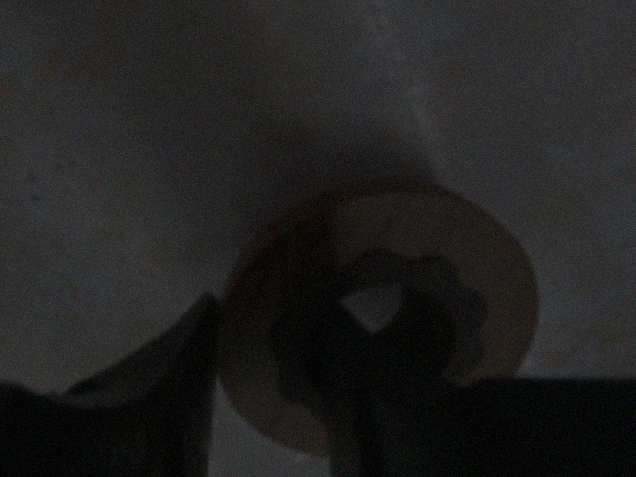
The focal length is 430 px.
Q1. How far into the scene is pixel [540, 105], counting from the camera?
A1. The depth is 14.7 centimetres.

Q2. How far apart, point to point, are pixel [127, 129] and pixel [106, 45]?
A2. Somewhere around 2.5 centimetres.

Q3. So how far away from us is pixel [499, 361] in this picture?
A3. Approximately 14.4 centimetres.

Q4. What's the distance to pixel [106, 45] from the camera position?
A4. It's roughly 12.2 centimetres from the lens.

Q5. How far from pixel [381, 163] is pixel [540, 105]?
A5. Estimated: 5.5 centimetres.

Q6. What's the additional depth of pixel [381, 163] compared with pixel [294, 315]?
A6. 2.4 centimetres.

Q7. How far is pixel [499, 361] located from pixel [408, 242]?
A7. My estimate is 5.6 centimetres.

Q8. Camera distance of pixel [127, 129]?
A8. I'd say 13.4 centimetres.

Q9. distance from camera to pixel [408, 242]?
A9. Somewhere near 12.3 centimetres.

